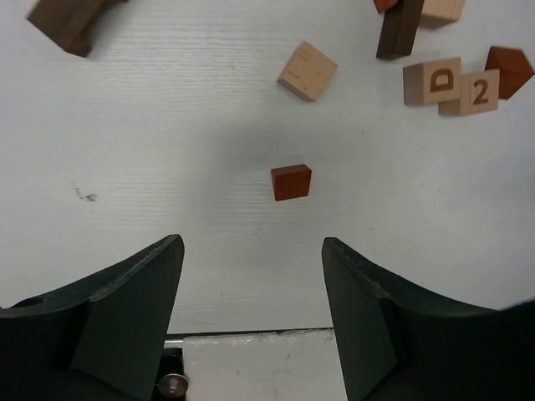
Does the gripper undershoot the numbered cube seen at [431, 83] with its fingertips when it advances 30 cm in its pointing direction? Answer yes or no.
No.
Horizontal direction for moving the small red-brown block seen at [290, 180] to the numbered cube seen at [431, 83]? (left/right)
Right.
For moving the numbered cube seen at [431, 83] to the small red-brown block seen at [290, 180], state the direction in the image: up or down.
Down.
